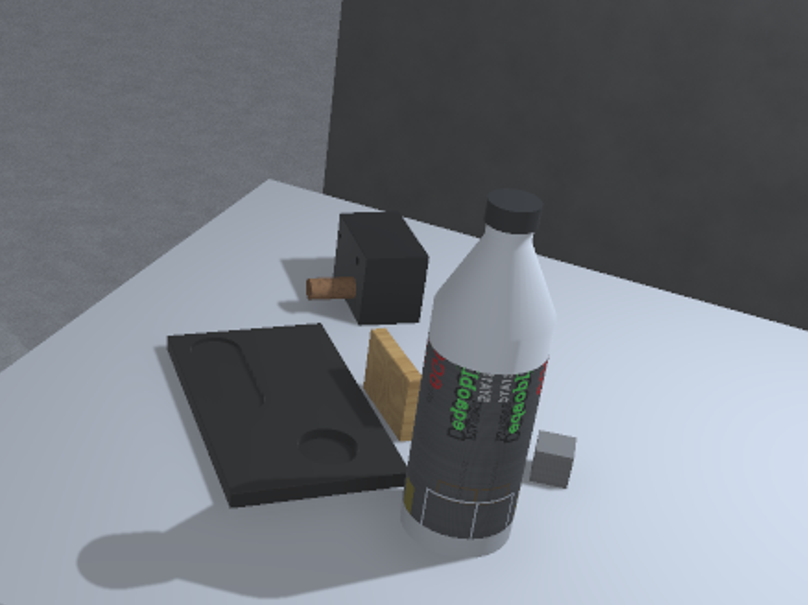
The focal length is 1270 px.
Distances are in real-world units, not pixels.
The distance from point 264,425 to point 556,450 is 19 centimeters.
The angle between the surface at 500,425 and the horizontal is 90°.
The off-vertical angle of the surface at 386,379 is 0°.
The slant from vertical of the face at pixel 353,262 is 0°.
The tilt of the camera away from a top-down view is 61°.
